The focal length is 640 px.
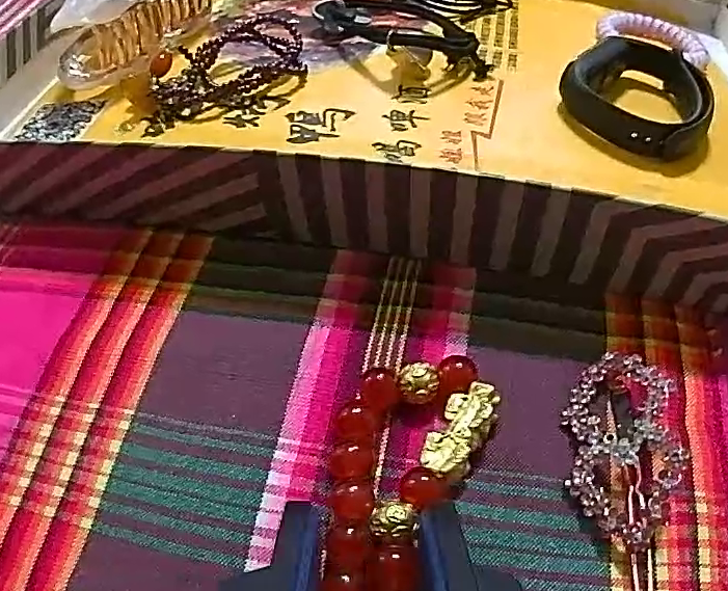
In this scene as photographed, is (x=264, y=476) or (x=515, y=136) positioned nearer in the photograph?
(x=264, y=476)

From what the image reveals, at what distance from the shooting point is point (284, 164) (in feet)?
0.514

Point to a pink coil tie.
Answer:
[654, 31]

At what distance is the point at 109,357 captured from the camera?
15.7 centimetres

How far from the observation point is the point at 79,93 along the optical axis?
0.250m

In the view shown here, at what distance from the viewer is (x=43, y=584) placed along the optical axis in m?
0.116

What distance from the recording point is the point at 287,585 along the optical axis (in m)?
0.089

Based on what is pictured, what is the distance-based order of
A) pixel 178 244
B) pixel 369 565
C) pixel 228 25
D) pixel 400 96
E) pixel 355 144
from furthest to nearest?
pixel 228 25, pixel 400 96, pixel 355 144, pixel 178 244, pixel 369 565

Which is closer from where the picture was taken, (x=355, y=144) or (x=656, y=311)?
(x=656, y=311)

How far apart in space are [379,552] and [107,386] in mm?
80

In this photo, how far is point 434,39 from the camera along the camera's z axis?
232mm

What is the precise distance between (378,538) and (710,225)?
4.23 inches

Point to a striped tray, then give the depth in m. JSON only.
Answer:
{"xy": [369, 208], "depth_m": 0.163}

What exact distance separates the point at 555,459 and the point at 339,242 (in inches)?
3.25

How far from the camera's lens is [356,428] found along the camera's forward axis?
139 mm

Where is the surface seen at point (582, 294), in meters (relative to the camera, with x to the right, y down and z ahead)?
(0.059, -0.001, 0.167)

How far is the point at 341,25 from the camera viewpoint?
10.08 inches

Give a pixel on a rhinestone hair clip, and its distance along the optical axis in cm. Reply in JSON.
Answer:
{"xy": [623, 436], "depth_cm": 13.1}

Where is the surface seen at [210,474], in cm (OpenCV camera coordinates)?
(-3.4, 3.9, 13.5)

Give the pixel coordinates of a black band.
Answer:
(639, 104)

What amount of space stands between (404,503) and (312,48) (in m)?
0.201
